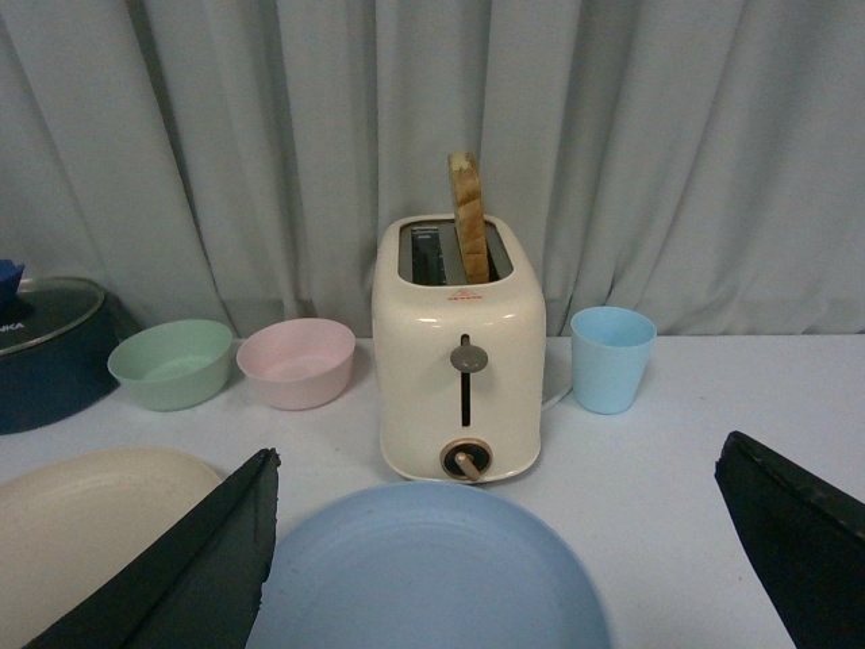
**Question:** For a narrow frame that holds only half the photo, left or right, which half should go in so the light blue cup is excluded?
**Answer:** left

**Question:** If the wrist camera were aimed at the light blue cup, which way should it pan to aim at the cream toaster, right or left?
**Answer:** left

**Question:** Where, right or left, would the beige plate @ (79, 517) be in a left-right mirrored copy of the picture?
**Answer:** right

